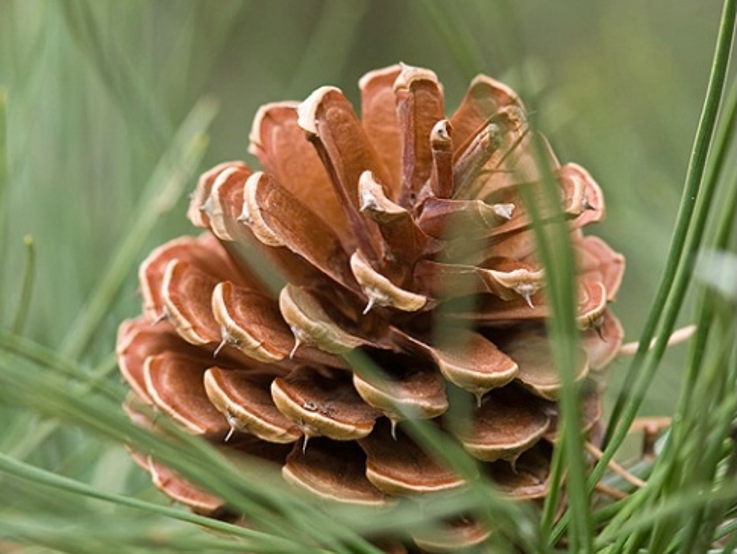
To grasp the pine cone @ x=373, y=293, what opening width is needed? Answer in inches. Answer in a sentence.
The width of the pine cone @ x=373, y=293 is 2.8 in.
